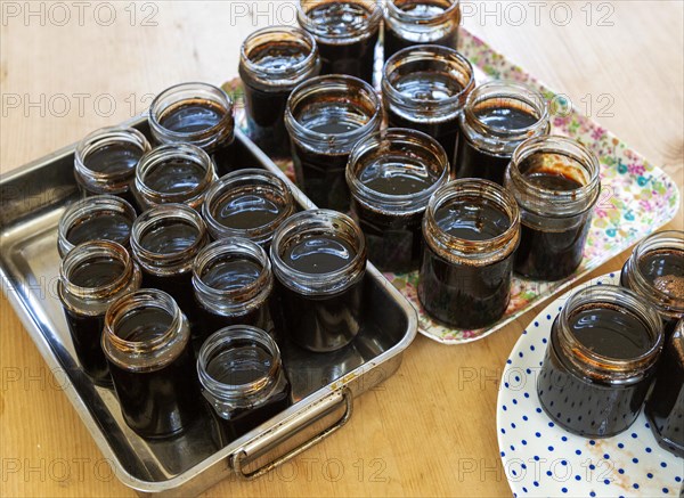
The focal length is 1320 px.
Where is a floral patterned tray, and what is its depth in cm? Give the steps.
Pixel: (613, 209)
Endpoints: (241, 123), (678, 202)
Apparent span = sqrt((678 - 241)^2 + (202 - 123)^2) = 444 px
Real span ≈ 34.0 cm
Depth = focal length * real span / apparent span = 1320 * 34.0 / 444 = 101.1 cm
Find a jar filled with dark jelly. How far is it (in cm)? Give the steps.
Pixel: (600, 361)
Endpoints: (577, 433), (623, 287)
Apparent span = sqrt((623 - 577)^2 + (433 - 287)^2) = 153 px
Real span ≈ 9.7 cm
Depth = focal length * real span / apparent span = 1320 * 9.7 / 153 = 83.7 cm
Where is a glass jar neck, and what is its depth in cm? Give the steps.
Pixel: (397, 157)
Endpoints: (347, 178), (448, 160)
Apparent span = sqrt((448 - 347)^2 + (178 - 160)^2) = 103 px
Real span ≈ 7.4 cm
Depth = focal length * real span / apparent span = 1320 * 7.4 / 103 = 94.8 cm
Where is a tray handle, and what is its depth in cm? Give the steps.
Pixel: (291, 432)
Endpoints: (235, 470), (352, 397)
Apparent span = sqrt((352 - 235)^2 + (470 - 397)^2) = 138 px
Real span ≈ 9.1 cm
Depth = focal length * real span / apparent span = 1320 * 9.1 / 138 = 87.0 cm
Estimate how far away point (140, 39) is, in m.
1.201
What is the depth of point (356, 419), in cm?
90.3
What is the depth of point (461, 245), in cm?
87.0
